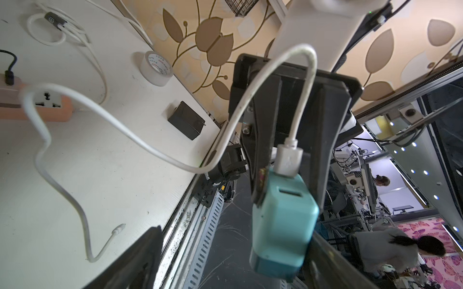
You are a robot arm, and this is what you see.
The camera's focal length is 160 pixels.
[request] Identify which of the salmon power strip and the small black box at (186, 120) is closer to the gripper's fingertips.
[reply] salmon power strip
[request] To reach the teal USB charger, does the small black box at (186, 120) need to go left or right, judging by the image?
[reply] right
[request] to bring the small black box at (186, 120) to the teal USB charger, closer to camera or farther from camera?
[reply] closer
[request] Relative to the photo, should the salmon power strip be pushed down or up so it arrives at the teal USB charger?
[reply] down
